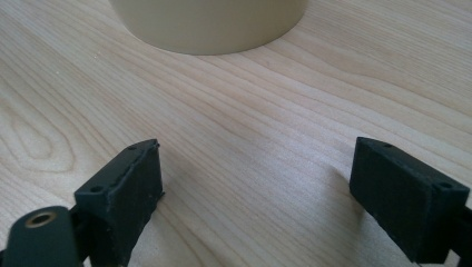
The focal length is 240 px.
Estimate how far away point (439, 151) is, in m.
0.109
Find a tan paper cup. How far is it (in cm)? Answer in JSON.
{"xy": [195, 27], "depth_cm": 12.2}
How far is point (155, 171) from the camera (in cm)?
8.4
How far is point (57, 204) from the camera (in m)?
0.098
